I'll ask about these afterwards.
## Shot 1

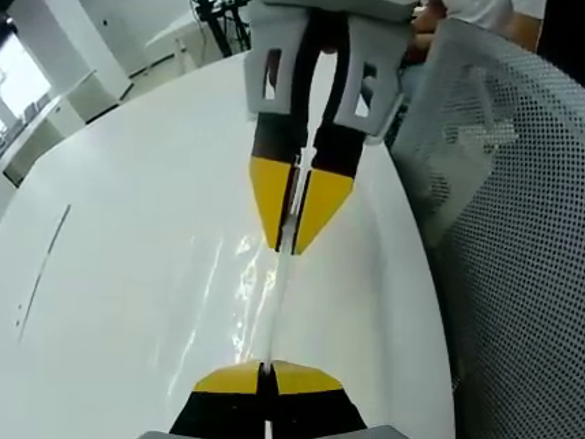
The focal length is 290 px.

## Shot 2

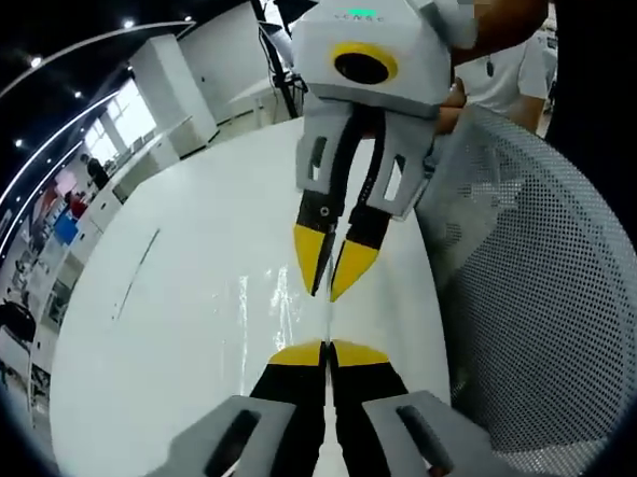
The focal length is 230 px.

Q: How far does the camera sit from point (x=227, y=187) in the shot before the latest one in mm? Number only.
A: 357
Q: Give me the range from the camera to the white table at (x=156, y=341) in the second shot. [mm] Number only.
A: 276
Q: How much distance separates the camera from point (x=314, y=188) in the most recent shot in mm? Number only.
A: 158
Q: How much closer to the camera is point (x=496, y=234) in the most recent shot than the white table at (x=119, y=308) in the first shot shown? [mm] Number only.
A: 126
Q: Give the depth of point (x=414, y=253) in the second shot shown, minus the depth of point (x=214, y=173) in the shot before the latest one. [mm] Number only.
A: -121
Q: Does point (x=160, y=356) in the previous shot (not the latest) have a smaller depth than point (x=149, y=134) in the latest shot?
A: yes
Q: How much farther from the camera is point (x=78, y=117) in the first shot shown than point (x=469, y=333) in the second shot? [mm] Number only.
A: 2252
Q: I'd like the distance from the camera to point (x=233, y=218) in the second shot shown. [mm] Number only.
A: 419
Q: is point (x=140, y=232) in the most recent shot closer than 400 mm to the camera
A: no
